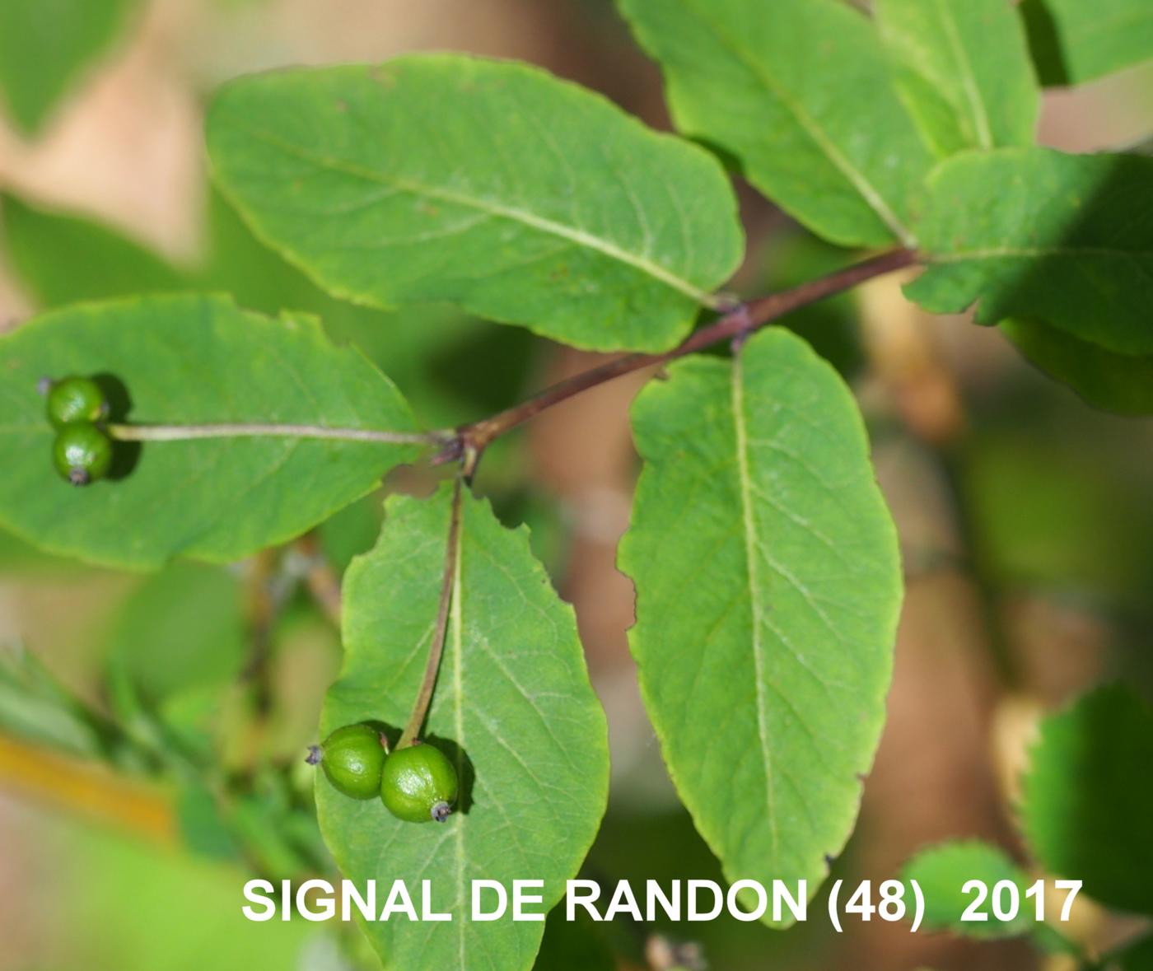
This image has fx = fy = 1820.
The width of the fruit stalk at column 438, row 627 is 1 mm.
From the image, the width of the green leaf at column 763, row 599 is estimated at 21 mm.
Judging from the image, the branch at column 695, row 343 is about 46 mm long.
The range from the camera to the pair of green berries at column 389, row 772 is 140 mm.
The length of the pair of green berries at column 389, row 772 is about 12 mm.
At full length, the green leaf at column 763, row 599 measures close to 43 mm.
